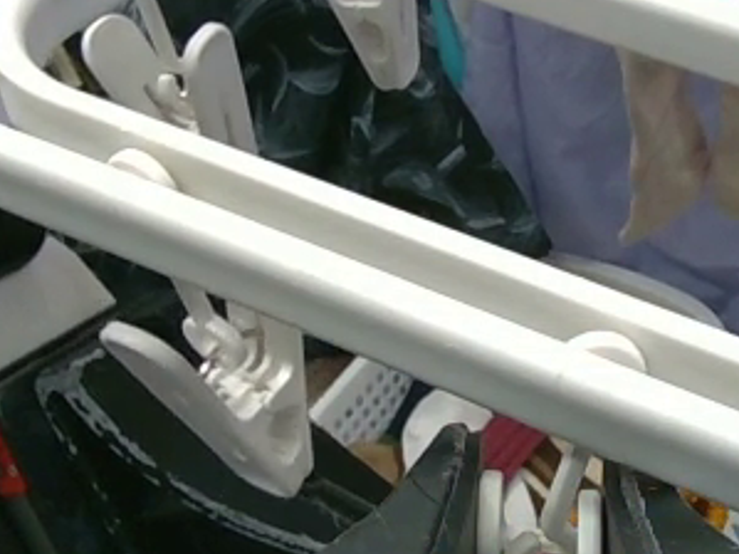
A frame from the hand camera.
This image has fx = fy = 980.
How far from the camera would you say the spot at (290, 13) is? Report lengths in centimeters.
57.0
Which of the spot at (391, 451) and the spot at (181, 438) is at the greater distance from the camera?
spot at (391, 451)
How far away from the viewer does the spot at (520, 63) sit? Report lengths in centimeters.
60.2
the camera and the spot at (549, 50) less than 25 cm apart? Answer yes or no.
no
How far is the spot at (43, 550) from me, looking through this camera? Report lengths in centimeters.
21.1
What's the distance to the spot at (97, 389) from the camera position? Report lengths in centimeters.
21.0
